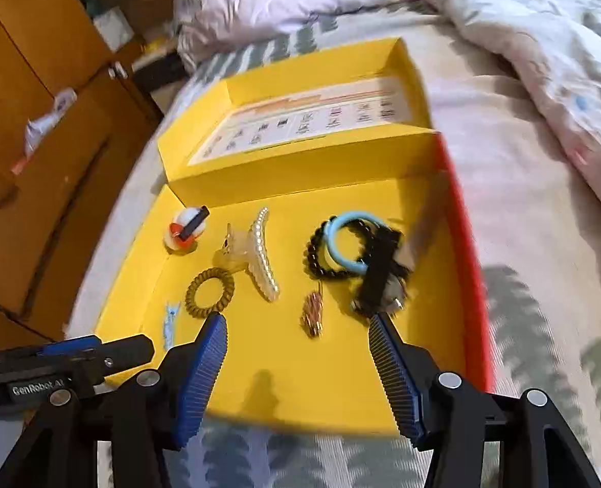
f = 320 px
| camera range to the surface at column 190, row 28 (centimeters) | 75.8 |
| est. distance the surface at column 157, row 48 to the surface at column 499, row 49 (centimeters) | 156.0 |
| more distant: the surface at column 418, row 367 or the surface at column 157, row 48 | surface at column 157, row 48 |
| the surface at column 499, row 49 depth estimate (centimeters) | 33.7 |
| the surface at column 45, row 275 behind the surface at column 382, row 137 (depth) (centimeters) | 48.6 |
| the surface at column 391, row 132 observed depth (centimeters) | 28.9 |
